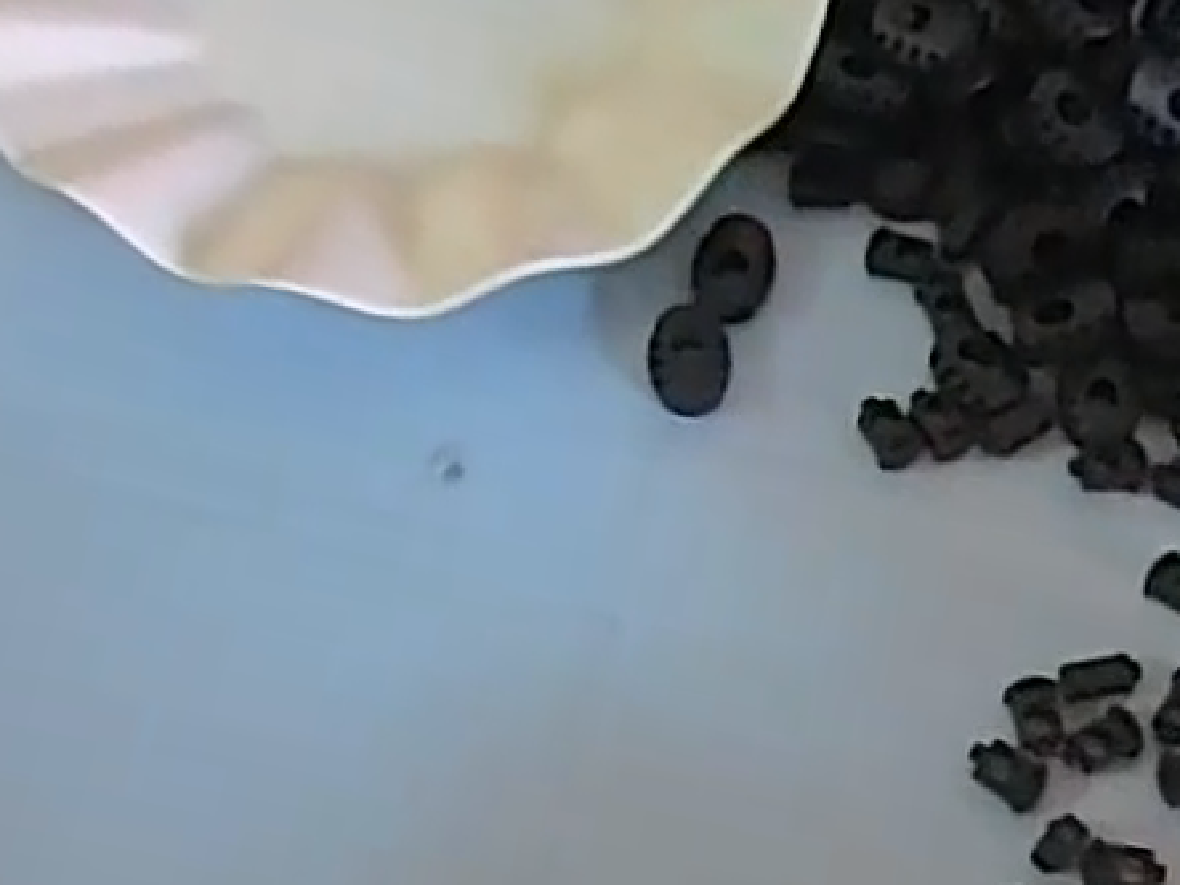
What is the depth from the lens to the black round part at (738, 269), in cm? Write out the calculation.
Edges: (732, 213), (732, 327)
Physical size across the view ≈ 2.4 cm
Size in the image = 327 - 213 = 114 px
Focal length ≈ 1810 px
Distance from the camera = focal length × physical size / size in the image = 1810 × 2.4 / 114 = 38.1 cm
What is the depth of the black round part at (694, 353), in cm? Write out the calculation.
Edges: (689, 302), (689, 420)
Physical size across the view ≈ 2.4 cm
Size in the image = 420 - 302 = 118 px
Distance from the camera = focal length × physical size / size in the image = 1810 × 2.4 / 118 = 36.8 cm
